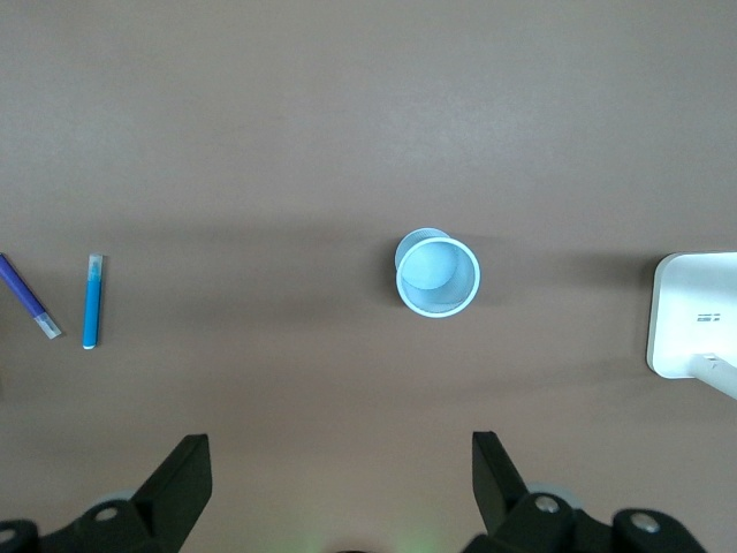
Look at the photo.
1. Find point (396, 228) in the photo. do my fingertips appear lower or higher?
The fingertips are lower in the photo.
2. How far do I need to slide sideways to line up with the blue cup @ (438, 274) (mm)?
That's 101 millimeters to the right.
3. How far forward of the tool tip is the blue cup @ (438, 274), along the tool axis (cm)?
I'd say 41.7 centimeters.
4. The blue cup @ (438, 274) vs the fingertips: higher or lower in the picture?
The blue cup @ (438, 274) is higher in the picture.
